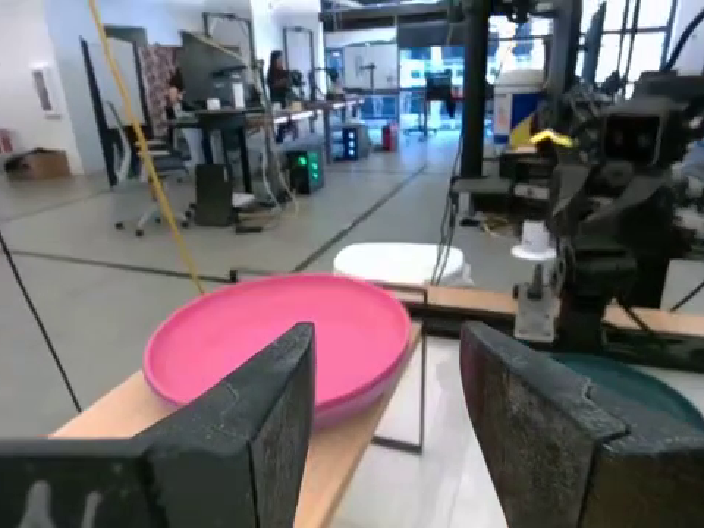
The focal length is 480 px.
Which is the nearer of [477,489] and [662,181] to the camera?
[662,181]

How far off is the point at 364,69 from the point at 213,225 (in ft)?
8.375

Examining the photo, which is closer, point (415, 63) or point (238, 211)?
point (238, 211)

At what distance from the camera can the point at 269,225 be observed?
4.019 m

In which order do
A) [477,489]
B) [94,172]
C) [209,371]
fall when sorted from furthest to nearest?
[94,172], [477,489], [209,371]

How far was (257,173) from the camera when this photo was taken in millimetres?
4619

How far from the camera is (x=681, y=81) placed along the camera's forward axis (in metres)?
0.410

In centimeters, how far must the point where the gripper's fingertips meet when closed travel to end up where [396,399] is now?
47.7

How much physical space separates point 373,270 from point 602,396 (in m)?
1.355

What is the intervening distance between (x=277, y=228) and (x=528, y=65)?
3.033m

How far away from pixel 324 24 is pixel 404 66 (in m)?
0.987

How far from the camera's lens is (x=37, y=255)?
3.609m

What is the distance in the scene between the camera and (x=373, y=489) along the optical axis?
44.5cm

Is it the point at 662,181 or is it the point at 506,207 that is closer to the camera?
the point at 662,181

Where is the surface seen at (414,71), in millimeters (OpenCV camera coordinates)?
(692, -2156, 5321)

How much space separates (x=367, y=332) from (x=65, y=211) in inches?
208.76

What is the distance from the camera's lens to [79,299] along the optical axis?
2.833 meters

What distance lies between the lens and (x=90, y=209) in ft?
15.606

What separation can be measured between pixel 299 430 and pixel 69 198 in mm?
6051

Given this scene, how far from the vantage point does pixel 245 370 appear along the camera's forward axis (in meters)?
0.081

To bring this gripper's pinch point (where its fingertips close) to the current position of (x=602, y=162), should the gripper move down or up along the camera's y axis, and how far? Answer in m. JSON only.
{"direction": "up", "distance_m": 0.107}

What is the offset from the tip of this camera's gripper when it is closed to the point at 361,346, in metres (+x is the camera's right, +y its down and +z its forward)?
(-0.001, 0.044, 0.259)

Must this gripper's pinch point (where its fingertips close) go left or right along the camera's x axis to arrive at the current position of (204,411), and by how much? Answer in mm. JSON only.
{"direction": "left", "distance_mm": 29}

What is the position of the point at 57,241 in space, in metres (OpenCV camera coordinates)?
(-2.444, -0.189, 3.876)

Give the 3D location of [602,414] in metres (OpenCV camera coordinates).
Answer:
(0.033, 0.020, 0.063)

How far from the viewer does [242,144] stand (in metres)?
4.231

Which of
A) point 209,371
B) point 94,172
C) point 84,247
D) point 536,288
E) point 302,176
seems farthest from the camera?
point 94,172
